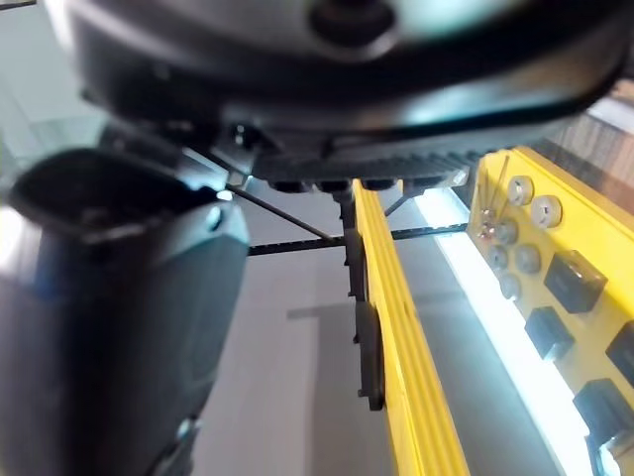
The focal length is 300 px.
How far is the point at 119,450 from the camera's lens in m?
0.055

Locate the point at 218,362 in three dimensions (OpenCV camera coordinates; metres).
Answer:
(-0.027, 0.031, 0.078)

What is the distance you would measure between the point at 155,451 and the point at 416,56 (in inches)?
3.49

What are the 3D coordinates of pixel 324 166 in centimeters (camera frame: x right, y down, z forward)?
(0.0, -1.8, 6.8)

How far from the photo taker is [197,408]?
0.071 metres

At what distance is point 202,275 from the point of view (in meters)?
0.061

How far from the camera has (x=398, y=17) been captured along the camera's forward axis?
4.3 cm

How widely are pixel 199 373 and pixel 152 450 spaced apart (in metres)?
0.016

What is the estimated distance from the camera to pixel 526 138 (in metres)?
0.058

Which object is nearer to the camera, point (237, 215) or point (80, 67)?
point (80, 67)

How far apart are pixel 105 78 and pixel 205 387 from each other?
0.216 feet

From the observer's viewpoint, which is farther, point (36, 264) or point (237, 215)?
point (237, 215)

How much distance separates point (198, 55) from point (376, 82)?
1.13 inches

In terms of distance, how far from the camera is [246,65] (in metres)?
0.048

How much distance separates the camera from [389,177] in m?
0.074

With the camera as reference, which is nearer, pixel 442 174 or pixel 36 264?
pixel 36 264

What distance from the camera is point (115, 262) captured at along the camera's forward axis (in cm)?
4.4

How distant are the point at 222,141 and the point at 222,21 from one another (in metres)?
0.020

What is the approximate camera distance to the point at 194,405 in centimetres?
6.9

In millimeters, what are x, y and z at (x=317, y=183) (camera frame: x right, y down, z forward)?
(-2, -19, 93)

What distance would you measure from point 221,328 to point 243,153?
4.1 cm
